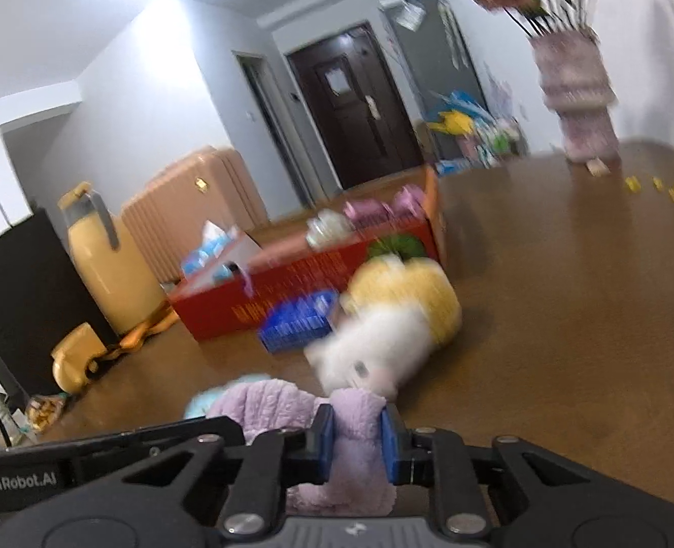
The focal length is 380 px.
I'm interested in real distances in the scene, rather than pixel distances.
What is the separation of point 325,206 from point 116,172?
11.288 ft

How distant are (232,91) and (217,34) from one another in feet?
2.409

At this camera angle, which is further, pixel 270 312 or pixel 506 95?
pixel 506 95

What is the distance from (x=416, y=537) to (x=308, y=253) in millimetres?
326

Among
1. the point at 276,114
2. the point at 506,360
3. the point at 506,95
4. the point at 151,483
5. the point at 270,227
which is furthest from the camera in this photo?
the point at 276,114

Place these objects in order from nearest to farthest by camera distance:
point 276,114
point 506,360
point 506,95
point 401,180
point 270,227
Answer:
point 506,360 → point 401,180 → point 270,227 → point 506,95 → point 276,114

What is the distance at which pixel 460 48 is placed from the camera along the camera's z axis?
2547 millimetres

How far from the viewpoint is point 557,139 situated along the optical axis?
127.6 cm

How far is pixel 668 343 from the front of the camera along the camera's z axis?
0.168 meters

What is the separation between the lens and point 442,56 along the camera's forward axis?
262.3 centimetres

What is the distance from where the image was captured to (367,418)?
0.128 m

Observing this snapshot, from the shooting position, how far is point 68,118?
2.954 m

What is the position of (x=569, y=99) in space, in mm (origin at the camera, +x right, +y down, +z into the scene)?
(373, -305, 489)

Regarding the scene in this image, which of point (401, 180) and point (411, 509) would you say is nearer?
point (411, 509)

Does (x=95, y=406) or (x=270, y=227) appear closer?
(x=95, y=406)

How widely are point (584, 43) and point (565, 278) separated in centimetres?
45.8

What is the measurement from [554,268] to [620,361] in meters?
0.133

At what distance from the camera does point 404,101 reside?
441.0cm

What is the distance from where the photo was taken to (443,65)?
2.656 metres

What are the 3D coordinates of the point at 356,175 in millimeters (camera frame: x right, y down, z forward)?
(245, -1329, 4987)

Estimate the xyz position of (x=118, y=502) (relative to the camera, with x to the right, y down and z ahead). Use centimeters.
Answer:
(-4.1, 3.9, 5.1)

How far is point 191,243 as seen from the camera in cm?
78.2

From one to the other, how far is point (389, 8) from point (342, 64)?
193.2cm
